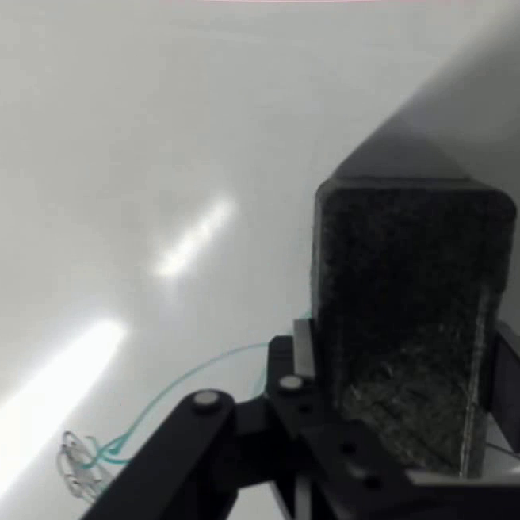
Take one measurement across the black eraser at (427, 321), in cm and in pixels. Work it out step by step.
True size ≈ 4.8 cm
Edge pixels: (313, 306), (492, 331)
Size in the image = sqrt((492 - 313)^2 + (331 - 306)^2) = 181 px
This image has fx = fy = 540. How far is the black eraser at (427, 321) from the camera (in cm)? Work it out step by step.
Depth = focal length * true size / size in the image = 540 * 4.8 / 181 = 14.3 cm
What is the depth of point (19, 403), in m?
0.210
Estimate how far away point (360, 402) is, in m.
0.147
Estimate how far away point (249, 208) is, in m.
0.169
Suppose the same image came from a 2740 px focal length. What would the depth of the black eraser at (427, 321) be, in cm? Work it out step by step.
Depth = focal length * true size / size in the image = 2740 * 4.8 / 181 = 72.7 cm
